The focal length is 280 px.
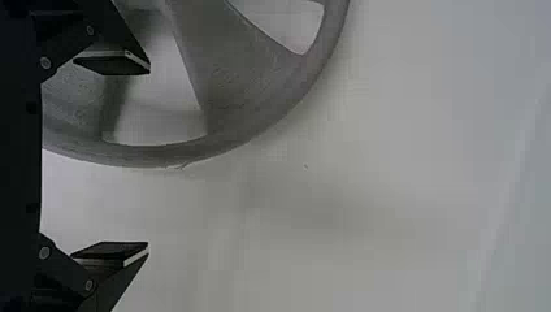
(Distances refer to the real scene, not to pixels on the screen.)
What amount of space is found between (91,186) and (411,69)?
299 mm

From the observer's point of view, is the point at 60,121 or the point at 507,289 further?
the point at 507,289

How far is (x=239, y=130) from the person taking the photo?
0.655 feet

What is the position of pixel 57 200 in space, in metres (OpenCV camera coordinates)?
(-0.176, 0.034, 0.223)

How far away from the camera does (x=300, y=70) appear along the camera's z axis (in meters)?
0.21

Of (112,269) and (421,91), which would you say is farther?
(421,91)

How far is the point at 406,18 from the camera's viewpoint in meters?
0.26

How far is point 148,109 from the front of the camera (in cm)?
22.2

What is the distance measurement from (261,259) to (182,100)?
0.15 m

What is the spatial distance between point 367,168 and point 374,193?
26 mm

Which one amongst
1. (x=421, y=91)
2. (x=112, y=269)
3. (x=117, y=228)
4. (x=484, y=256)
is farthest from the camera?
(x=484, y=256)

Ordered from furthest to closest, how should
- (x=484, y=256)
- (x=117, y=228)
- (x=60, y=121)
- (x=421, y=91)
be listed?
1. (x=484, y=256)
2. (x=421, y=91)
3. (x=117, y=228)
4. (x=60, y=121)

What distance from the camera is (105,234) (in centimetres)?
23.2

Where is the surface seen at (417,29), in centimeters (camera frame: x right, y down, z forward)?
(13.1, -12.1, 25.9)

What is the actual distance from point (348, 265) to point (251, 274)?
0.10 metres

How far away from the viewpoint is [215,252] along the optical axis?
0.817 ft

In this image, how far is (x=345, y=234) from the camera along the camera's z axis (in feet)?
0.88

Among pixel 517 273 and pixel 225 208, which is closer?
pixel 225 208

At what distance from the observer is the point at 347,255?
0.27 m

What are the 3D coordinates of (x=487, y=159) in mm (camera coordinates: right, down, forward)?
(219, 1, 288)

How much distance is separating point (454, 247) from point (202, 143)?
0.28 meters

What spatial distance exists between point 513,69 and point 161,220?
1.215 ft

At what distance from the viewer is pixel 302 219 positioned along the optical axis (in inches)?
10.22
